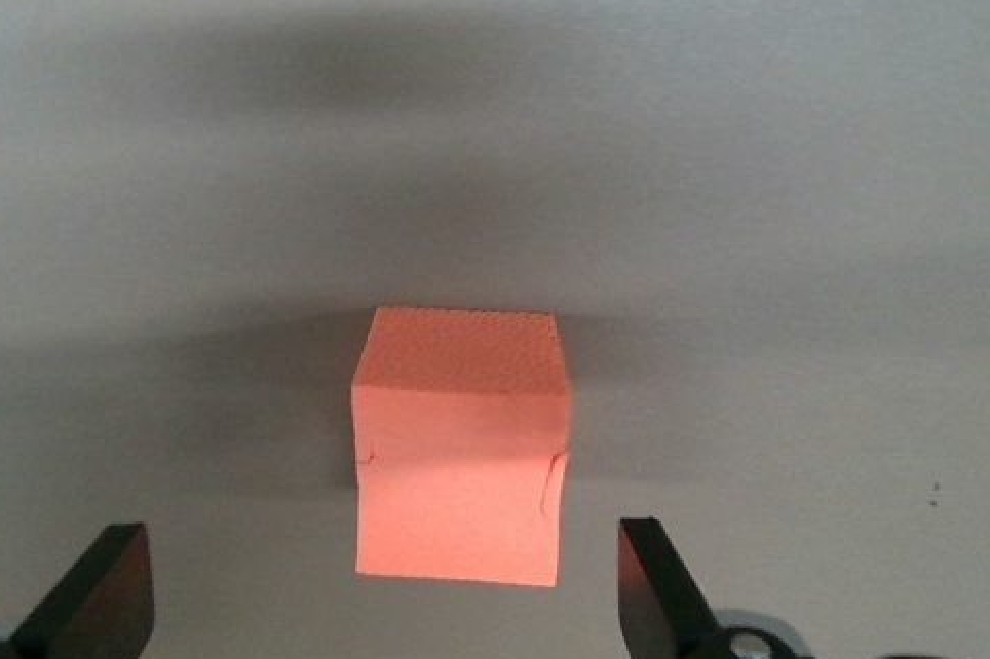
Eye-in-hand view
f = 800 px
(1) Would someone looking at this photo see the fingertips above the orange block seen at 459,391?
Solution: No.
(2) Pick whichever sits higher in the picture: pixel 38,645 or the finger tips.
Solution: The finger tips are higher in the picture.
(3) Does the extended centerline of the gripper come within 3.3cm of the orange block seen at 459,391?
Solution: yes
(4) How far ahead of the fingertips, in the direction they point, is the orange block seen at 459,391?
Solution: Still 6.4cm.
